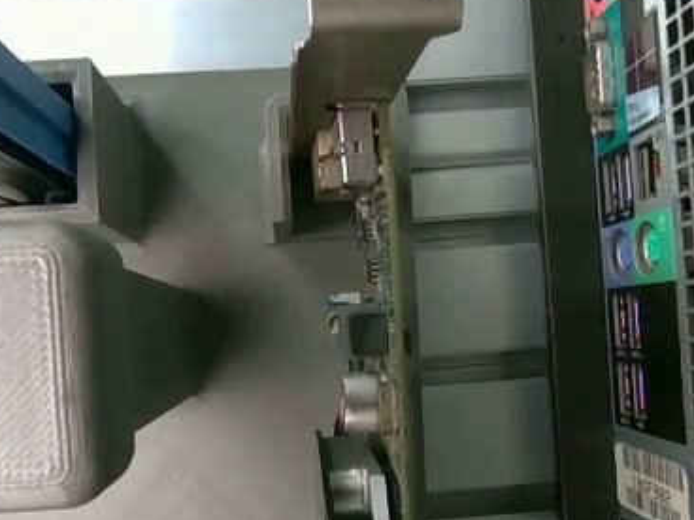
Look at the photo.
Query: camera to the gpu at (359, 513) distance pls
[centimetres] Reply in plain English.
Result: The gpu at (359, 513) appears at a camera distance of 13.3 cm.
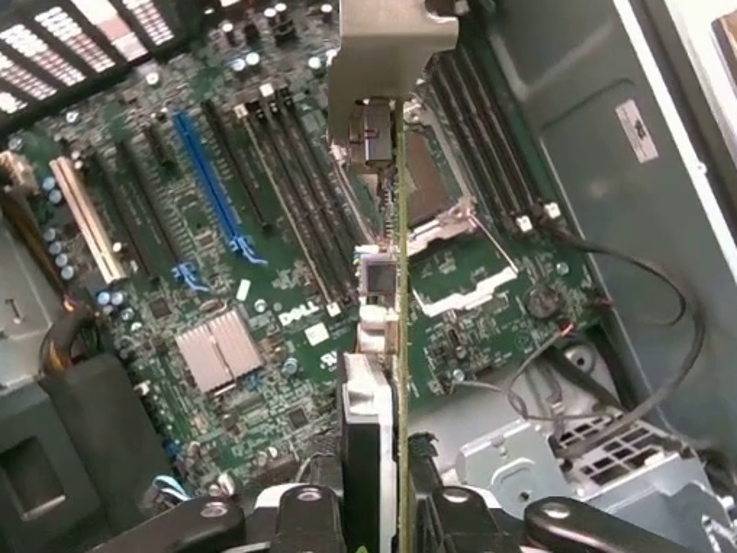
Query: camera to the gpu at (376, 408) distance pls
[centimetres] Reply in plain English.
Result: The gpu at (376, 408) appears at a camera distance of 13.1 cm.
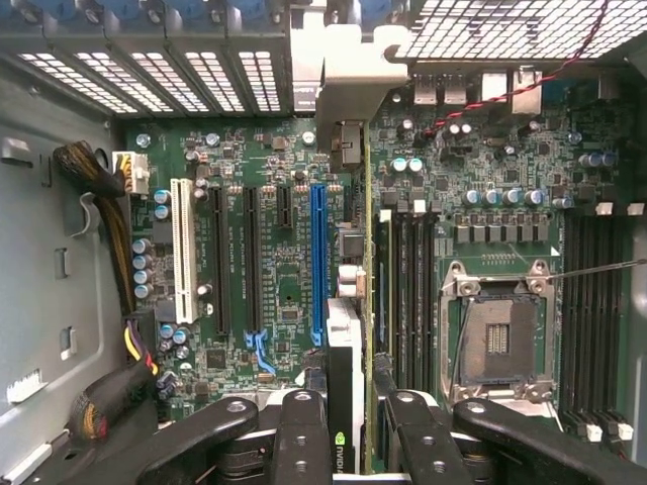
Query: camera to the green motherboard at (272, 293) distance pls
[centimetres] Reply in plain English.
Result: The green motherboard at (272, 293) appears at a camera distance of 25.1 cm.
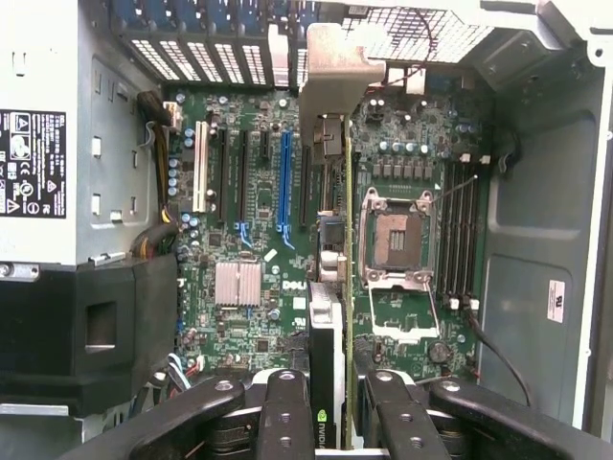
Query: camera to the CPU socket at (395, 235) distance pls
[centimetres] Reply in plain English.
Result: The CPU socket at (395, 235) appears at a camera distance of 38.0 cm.
